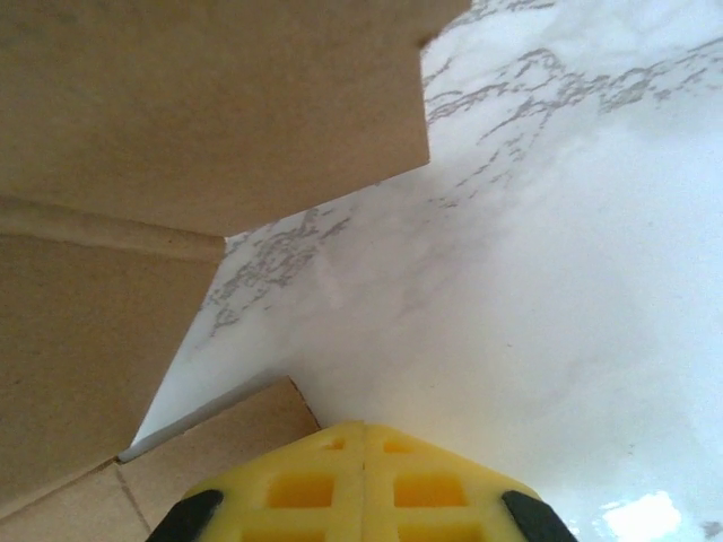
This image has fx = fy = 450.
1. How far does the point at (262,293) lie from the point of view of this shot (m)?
Maybe 0.10 m.
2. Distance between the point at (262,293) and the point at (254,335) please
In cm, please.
Just about 1 cm.
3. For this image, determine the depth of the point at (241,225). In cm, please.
Maybe 9 cm.
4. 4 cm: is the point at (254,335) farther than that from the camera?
yep
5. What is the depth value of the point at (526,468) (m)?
Looks like 0.09 m.
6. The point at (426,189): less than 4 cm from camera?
nope
